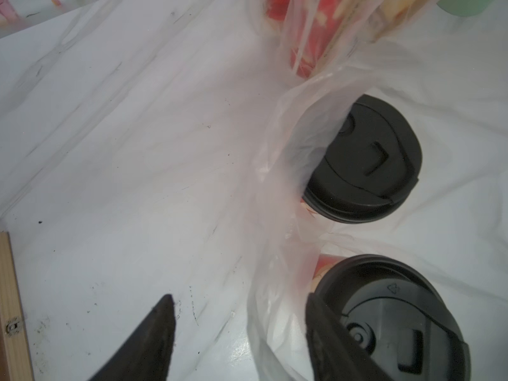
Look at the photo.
Whats the length of the black lid near (x=363, y=179)
[centimeters] Number only.
Answer:
7.9
